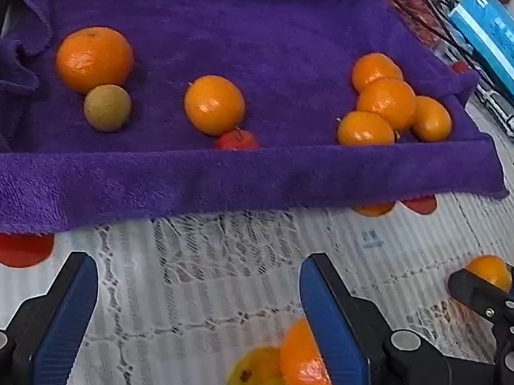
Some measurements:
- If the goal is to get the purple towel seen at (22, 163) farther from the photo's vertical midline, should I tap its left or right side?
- right
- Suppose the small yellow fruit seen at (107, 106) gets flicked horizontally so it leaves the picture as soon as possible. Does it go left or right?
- left
